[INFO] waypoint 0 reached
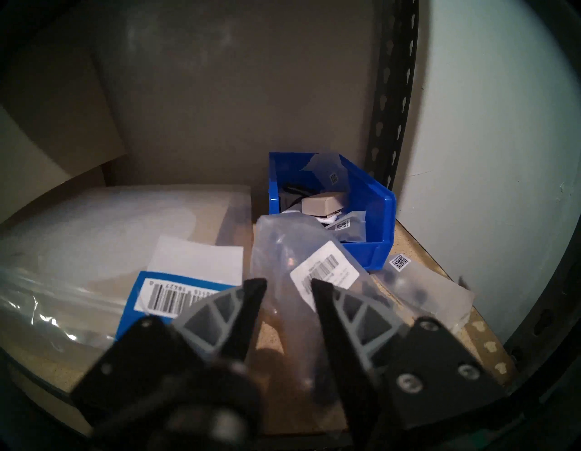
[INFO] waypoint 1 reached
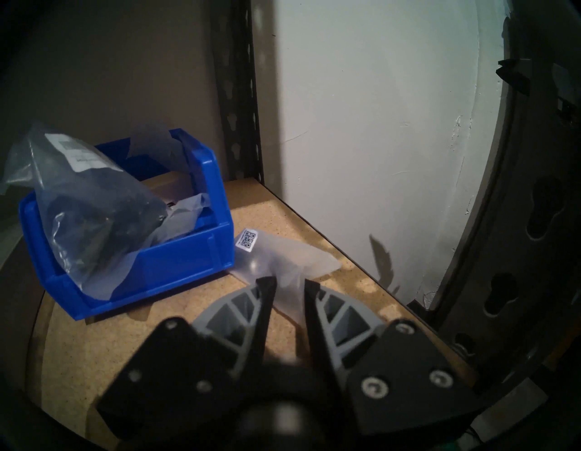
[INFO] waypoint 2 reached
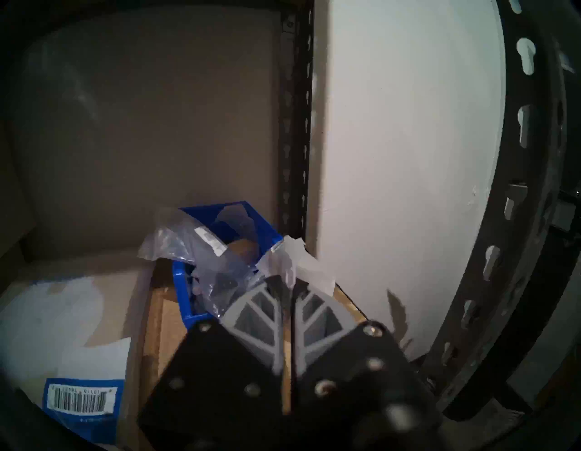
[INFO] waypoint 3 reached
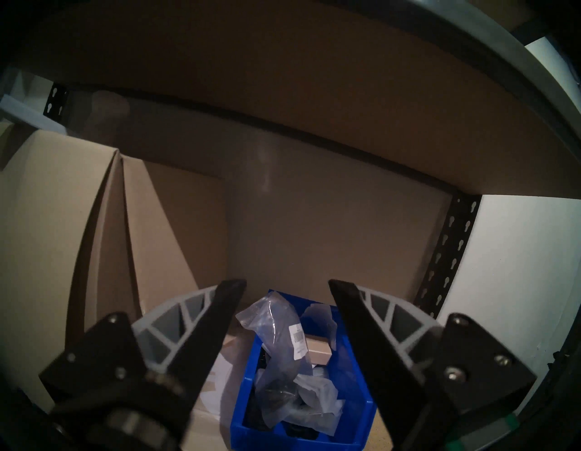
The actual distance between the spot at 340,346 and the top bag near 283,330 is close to 8.0 cm.
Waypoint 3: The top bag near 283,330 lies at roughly 19.7 cm from the camera.
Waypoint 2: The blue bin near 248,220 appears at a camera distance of 28.6 cm.
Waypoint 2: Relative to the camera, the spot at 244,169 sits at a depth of 34.8 cm.
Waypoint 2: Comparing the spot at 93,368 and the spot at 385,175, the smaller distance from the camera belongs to the spot at 93,368.
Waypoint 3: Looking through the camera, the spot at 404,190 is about 40.2 cm away.
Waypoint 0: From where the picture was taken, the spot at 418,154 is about 35.6 cm away.
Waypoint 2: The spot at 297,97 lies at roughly 31.2 cm from the camera.
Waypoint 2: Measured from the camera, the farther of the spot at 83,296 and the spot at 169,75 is the spot at 169,75.
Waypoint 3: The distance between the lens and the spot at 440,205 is 40.5 cm.
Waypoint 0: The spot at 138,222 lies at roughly 18.6 cm from the camera.
